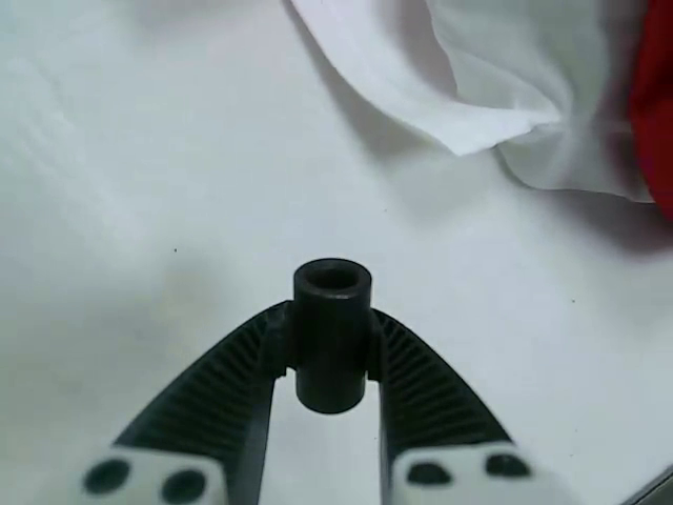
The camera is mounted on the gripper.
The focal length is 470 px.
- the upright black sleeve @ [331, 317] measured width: 0.02 meters.
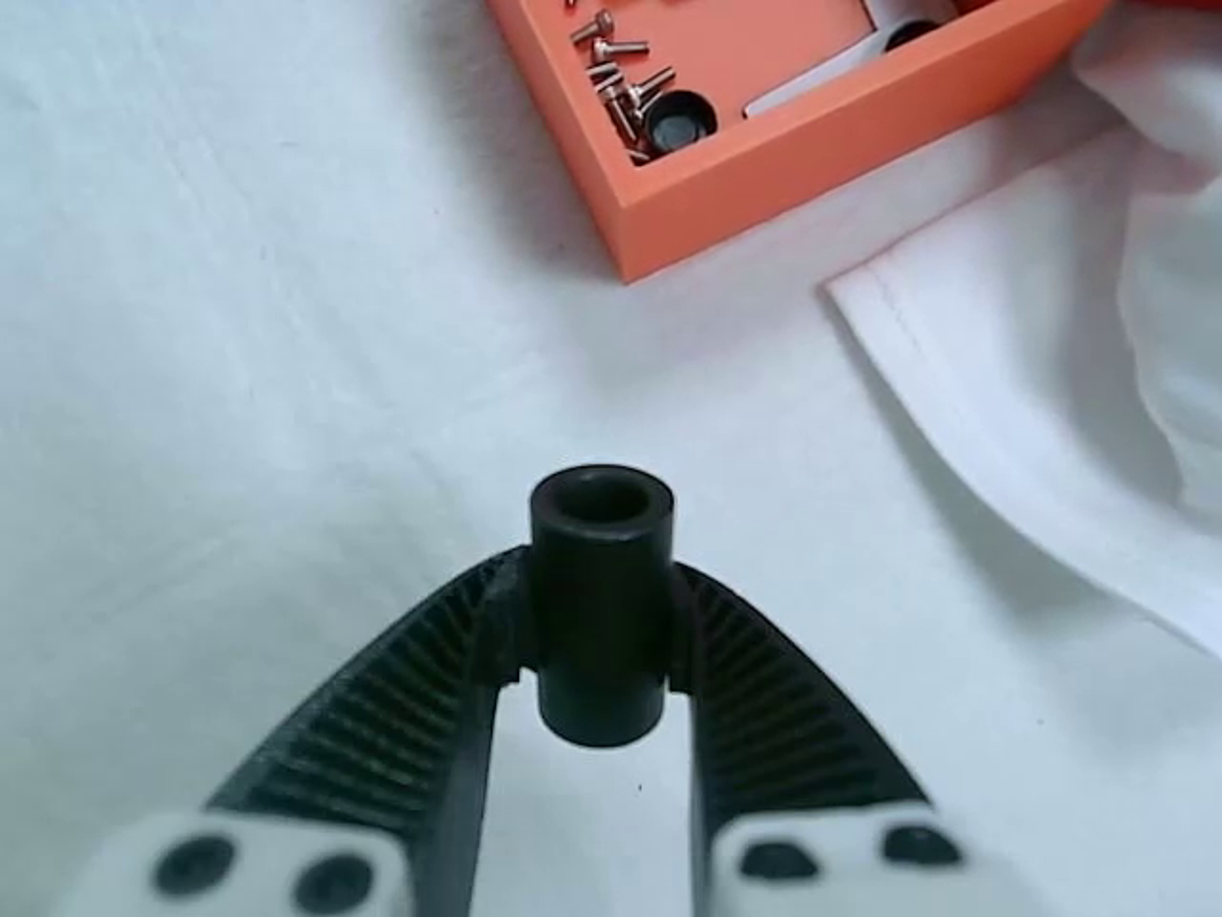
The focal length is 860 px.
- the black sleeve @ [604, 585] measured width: 0.02 meters.
